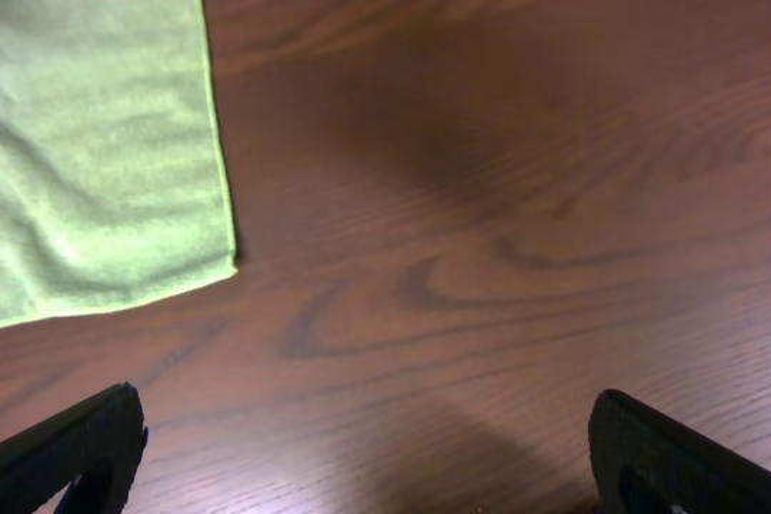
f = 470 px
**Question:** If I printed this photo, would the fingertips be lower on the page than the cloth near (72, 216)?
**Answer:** yes

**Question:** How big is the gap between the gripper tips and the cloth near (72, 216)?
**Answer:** 32.0 cm

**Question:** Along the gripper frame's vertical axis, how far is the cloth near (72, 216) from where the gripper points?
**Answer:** down 4.1 cm

